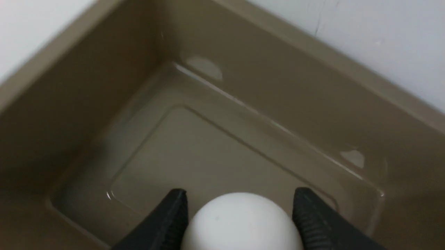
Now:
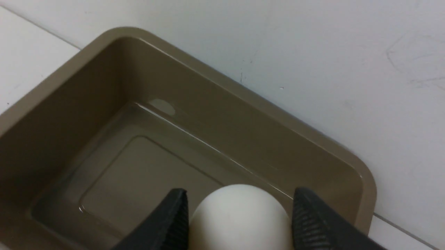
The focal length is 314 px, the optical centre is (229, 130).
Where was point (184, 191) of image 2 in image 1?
on the gripper
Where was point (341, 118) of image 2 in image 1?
out of view
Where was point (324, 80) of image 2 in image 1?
out of view
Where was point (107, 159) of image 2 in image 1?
[140, 135]
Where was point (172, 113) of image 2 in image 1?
[219, 76]
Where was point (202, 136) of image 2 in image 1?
[256, 106]
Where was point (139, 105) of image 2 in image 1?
[177, 65]
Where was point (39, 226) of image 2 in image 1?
[62, 217]
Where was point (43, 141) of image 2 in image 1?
[58, 115]
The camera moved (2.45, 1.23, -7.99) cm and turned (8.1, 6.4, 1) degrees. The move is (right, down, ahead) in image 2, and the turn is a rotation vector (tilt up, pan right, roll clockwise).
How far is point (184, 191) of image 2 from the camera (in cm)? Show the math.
Same point in image 1: it moves with the camera, so can't triangulate
Depth by eye ≈ 11.3 cm
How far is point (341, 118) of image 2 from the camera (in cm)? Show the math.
Same point in image 1: out of view, so can't triangulate
Depth by eye ≈ 30.9 cm
